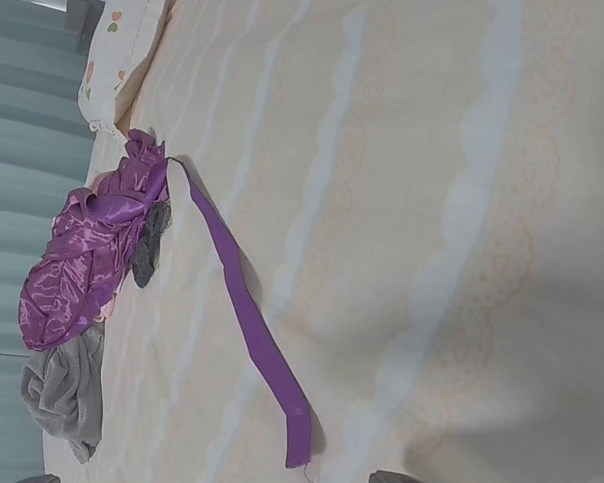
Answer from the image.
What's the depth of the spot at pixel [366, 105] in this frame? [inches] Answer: 6.1 in
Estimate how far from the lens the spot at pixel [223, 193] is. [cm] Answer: 23.1 cm
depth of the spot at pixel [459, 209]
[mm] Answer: 113 mm
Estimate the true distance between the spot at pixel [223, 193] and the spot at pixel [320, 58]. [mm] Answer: 105 mm
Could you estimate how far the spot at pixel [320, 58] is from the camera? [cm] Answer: 18.6 cm
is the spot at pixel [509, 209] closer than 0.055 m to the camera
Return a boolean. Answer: false
